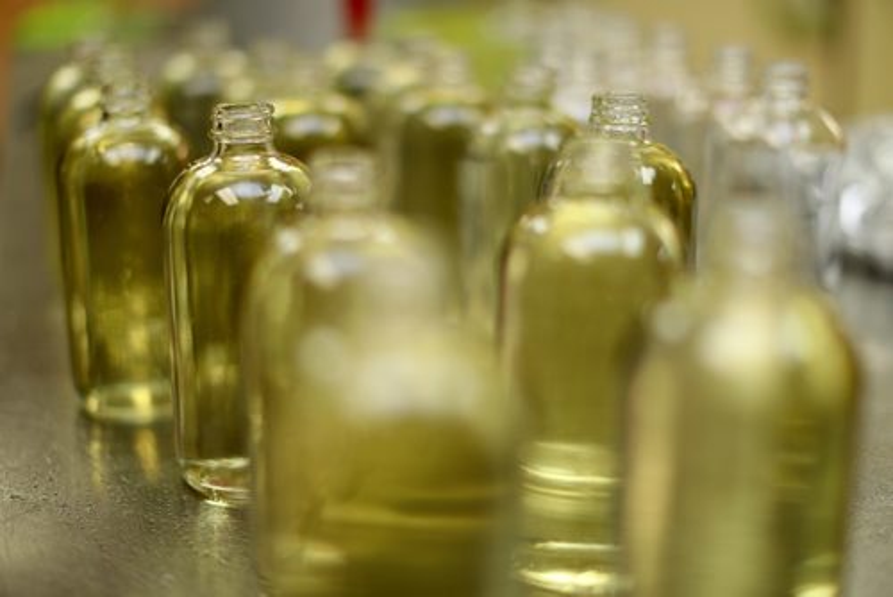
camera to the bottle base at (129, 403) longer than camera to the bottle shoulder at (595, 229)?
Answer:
yes
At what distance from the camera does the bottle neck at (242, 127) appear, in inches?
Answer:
38.8 inches
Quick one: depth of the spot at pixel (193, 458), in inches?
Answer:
39.8 inches
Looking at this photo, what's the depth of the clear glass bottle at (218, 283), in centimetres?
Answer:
100.1 centimetres
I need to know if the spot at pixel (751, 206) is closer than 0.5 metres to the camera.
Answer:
no
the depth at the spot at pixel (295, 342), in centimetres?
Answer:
84.3 centimetres
